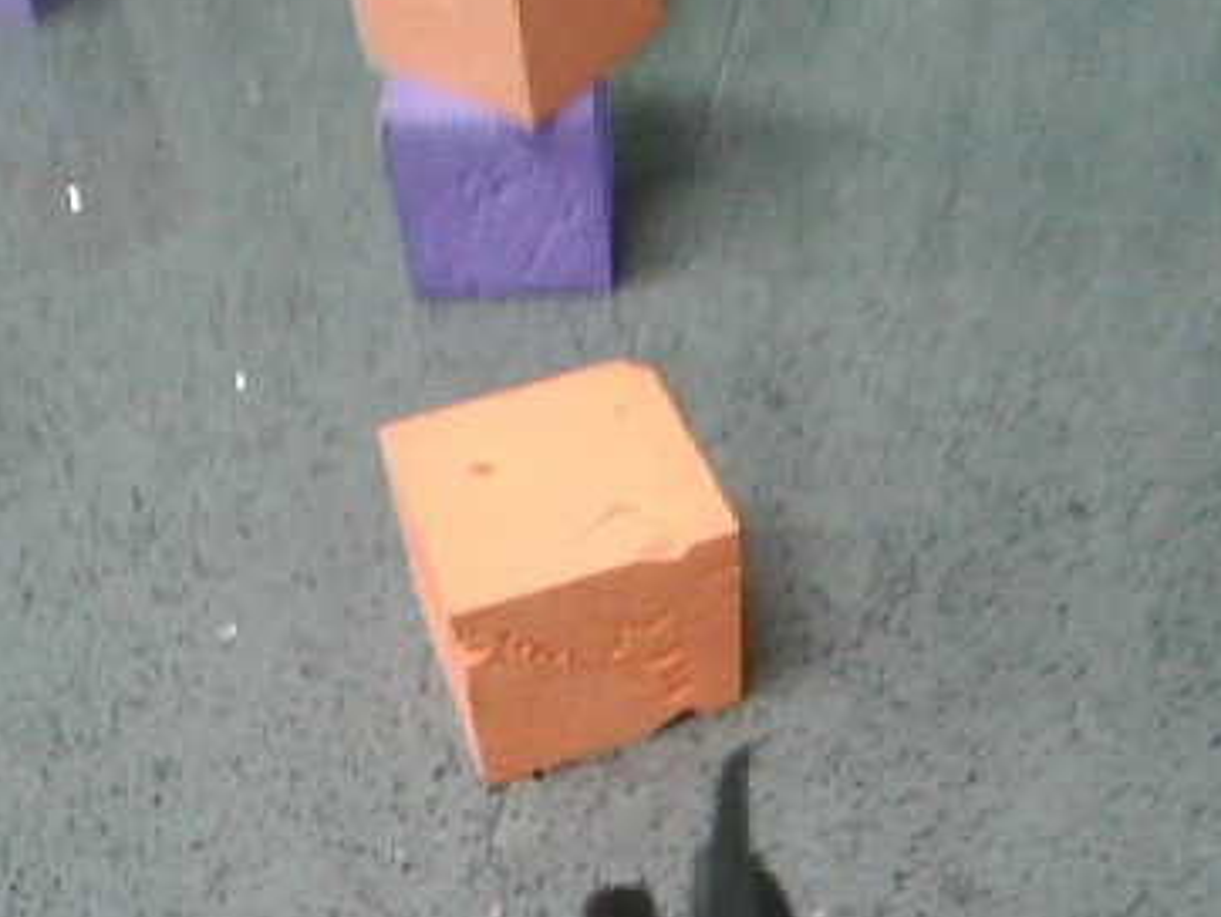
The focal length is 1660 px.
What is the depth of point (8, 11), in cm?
60.2
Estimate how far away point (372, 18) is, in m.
0.45
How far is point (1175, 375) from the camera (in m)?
0.45
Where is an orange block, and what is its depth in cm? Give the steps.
Location: (575, 541)
Endpoints: (522, 388), (635, 738)
Size in pixels = √((635 - 522)² + (738 - 388)²) = 368 px
True size ≈ 8.2 cm
Depth = focal length × true size / size in pixels = 1660 × 8.2 / 368 = 37.0 cm
